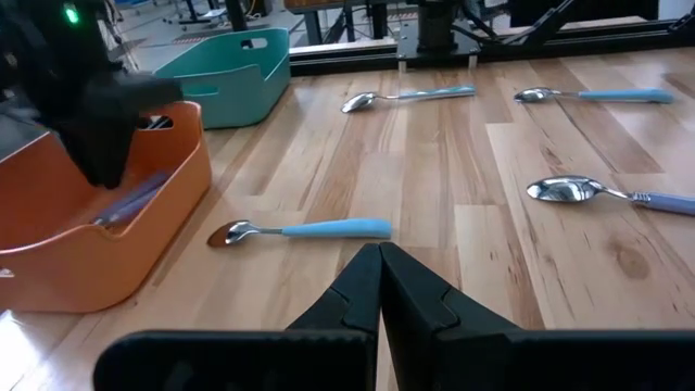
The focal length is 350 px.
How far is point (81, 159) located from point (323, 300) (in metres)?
0.313

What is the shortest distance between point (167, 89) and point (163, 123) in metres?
0.136

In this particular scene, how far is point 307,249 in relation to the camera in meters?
0.278

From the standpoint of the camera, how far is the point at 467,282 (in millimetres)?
234

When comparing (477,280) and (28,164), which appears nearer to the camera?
(477,280)

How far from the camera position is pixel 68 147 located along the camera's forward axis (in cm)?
28.5

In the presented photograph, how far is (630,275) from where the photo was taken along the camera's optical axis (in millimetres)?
221

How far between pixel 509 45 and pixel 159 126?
0.496 m

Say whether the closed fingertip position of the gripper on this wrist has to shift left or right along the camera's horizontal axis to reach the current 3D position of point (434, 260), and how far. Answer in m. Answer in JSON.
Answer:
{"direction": "right", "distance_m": 0.051}

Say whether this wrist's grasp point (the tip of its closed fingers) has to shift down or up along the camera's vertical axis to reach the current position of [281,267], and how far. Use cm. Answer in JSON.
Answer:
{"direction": "down", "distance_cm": 3.3}

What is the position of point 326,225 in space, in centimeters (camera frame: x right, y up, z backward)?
(-1.9, -2.1, -28.0)

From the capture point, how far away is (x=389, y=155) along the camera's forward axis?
36.8cm

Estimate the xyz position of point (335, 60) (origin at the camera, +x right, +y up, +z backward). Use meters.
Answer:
(-0.025, 0.234, -0.594)

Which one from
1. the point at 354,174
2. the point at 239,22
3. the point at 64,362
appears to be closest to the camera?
the point at 64,362

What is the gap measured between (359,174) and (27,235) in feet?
0.970

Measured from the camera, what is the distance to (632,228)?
9.89 inches

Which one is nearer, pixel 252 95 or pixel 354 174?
pixel 354 174

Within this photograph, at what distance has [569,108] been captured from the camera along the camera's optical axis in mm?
400

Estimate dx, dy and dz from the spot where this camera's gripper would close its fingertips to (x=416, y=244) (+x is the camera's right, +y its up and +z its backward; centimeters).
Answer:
(4.0, -1.6, -15.7)

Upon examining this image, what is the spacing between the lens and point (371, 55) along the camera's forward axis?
0.593 m

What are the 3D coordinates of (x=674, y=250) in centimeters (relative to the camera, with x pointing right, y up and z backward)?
(21.6, -3.4, -23.2)

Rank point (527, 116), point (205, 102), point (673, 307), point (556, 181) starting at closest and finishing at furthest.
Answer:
point (673, 307) → point (556, 181) → point (527, 116) → point (205, 102)

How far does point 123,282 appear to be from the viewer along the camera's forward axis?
0.247m

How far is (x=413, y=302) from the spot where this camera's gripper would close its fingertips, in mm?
40

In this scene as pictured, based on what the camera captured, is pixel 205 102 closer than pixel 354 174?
No

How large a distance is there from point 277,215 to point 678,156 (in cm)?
35.8

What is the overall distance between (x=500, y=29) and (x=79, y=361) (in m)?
0.694
